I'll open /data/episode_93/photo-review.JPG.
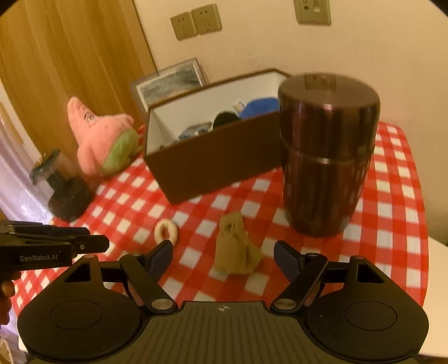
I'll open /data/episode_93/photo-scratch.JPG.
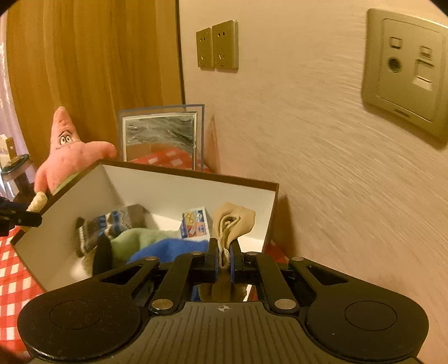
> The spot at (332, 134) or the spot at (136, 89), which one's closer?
The spot at (332, 134).
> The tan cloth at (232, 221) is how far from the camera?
0.153 m.
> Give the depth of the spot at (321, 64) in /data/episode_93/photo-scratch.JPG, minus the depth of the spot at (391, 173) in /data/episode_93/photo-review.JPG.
-0.143 m.
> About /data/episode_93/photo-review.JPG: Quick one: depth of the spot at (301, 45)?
0.394 m.
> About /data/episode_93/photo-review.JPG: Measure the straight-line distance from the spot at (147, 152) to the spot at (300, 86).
0.242 m.
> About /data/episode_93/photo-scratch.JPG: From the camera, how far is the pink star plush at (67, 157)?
0.369 m.
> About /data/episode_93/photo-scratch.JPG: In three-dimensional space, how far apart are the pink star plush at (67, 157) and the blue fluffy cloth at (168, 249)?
0.345 m.
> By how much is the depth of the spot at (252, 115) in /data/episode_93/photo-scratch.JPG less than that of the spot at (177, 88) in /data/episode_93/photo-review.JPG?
0.259 m.
